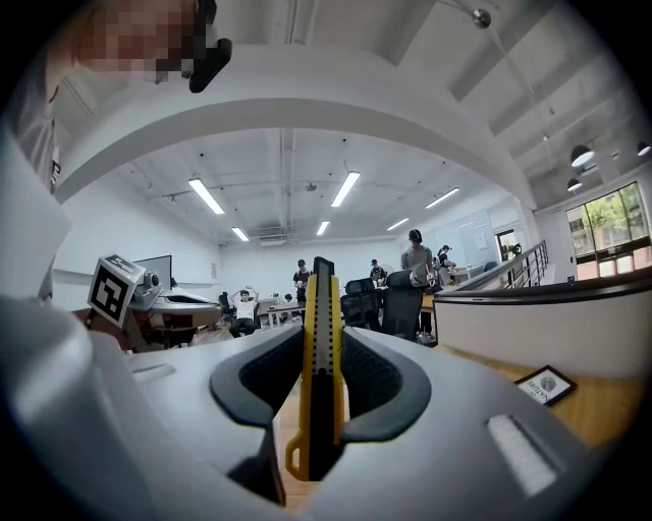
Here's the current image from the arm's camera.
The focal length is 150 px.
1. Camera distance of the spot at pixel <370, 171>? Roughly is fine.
366 centimeters.
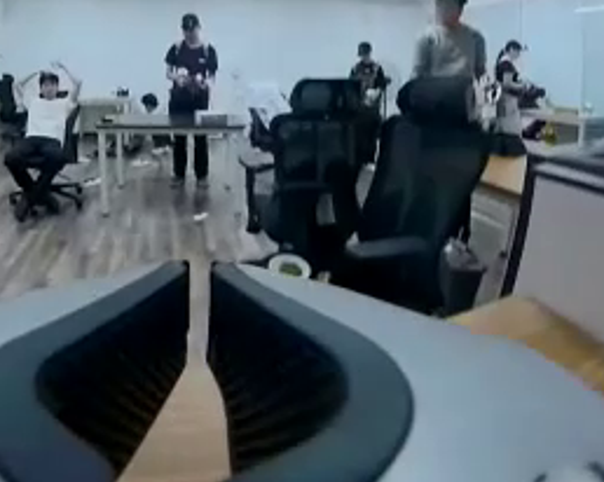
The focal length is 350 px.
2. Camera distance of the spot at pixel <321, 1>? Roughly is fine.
525 centimeters.
